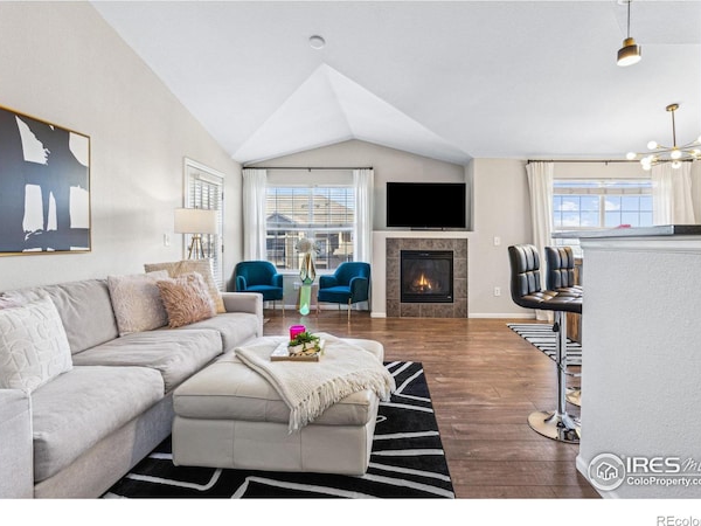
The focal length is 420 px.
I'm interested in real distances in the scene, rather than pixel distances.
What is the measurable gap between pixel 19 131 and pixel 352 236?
469 centimetres

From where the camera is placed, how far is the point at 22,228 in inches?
101

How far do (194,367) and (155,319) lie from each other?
794mm

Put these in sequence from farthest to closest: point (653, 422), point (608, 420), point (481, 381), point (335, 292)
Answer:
point (335, 292) → point (481, 381) → point (608, 420) → point (653, 422)

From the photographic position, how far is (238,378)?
6.62 ft

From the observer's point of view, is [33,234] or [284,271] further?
[284,271]

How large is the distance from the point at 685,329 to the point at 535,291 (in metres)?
1.48

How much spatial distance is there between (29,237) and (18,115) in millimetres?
725

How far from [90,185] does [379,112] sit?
3.26m

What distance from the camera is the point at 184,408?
1942 millimetres

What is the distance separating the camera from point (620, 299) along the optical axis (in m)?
1.50

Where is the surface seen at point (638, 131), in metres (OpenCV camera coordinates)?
(3.47, -1.58, 5.00)

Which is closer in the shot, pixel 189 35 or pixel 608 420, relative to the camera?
pixel 608 420

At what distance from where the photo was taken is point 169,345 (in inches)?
102

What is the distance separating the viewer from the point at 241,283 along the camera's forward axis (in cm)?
575

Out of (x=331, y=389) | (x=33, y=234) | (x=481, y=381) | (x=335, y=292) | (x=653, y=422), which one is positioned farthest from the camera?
(x=335, y=292)

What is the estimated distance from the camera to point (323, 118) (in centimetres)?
553

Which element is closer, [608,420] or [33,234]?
[608,420]

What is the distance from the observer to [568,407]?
2.73m

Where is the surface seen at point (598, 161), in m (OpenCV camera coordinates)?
(3.53, -1.44, 5.89)

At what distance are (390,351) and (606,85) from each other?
3.31 meters

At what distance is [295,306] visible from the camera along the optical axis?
6.78m

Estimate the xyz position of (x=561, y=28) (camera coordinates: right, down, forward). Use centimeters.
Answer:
(162, -180, 319)
